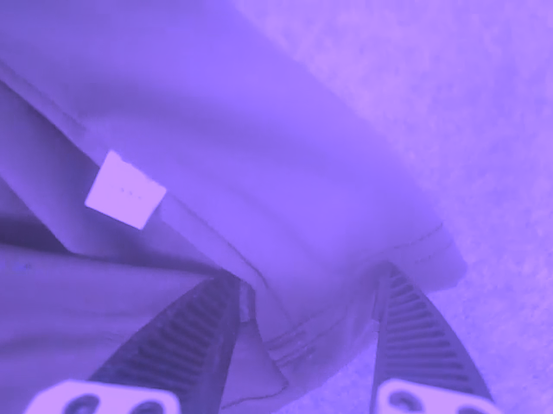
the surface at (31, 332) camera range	11.6 cm
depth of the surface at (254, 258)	11.7 cm
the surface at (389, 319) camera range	10.0 cm
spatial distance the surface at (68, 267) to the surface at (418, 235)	10.5 cm
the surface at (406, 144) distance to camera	11.8 cm
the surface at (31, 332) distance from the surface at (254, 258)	6.9 cm
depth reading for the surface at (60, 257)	11.0 cm
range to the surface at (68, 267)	11.1 cm
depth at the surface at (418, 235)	12.3 cm
